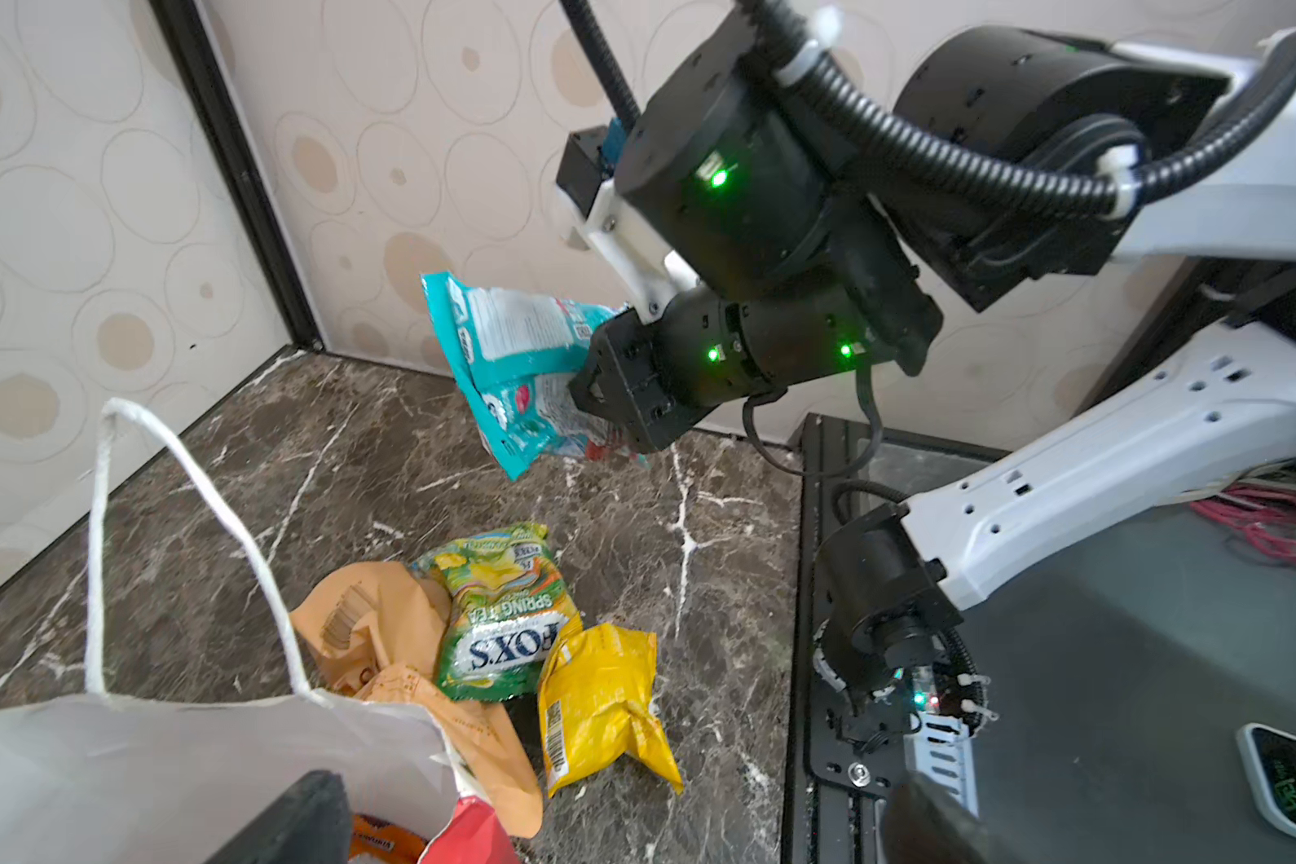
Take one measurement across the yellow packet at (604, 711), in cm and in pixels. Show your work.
True size ≈ 7.7 cm
Edges: (540, 718), (652, 707)
Size in the image = √((652 − 540)² + (718 − 707)²) = 113 px
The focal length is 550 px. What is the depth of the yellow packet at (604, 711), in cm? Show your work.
Depth = focal length × true size ÷ size in the image = 550 × 7.7 ÷ 113 = 37.5 cm
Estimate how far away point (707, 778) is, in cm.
40.9
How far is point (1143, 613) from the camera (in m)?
0.506
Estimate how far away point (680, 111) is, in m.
0.174
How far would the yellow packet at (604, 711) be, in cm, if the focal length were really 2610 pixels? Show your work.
Depth = focal length × true size ÷ size in the image = 2610 × 7.7 ÷ 113 = 177.8 cm
